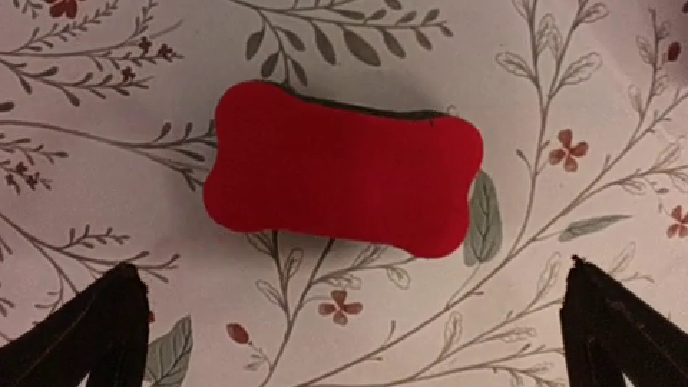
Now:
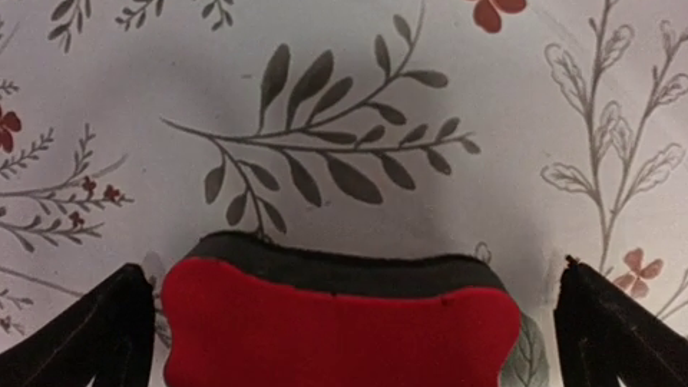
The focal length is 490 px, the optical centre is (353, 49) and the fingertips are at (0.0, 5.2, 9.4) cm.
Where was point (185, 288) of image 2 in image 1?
[237, 106]
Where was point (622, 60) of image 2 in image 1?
out of view
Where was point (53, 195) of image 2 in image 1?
[109, 54]
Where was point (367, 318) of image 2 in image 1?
[376, 132]
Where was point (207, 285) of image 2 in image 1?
[254, 102]
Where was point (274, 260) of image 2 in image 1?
[300, 98]
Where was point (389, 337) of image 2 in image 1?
[390, 149]
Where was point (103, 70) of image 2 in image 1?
out of view
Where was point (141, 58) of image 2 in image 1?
out of view
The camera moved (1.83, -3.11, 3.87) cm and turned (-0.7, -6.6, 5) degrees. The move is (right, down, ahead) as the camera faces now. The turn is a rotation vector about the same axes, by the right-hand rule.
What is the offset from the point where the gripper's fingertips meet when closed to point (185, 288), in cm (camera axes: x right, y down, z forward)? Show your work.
Match in image 1: (237, 106)
Lens distortion: too large to triangulate
Depth ≈ 8.2 cm
Right of the camera ≈ -3.2 cm
Down from the camera ≈ 4.5 cm
Offset = (right, down, depth) − fingertips = (-3.2, 4.5, 8.2) − (0.0, 5.2, 9.4) = (-3.2, -0.7, -1.2) cm
Between the fingers? maybe
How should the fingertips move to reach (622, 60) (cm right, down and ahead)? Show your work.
Match in image 1: out of view, so can't triangulate
Depth ≈ 10.2 cm
Right of the camera ≈ 6.2 cm
Down from the camera ≈ 0.3 cm
Offset = (right, down, depth) − fingertips = (6.2, 0.3, 10.2) − (0.0, 5.2, 9.4) = (6.2, -4.9, 0.8) cm
Between the fingers? no
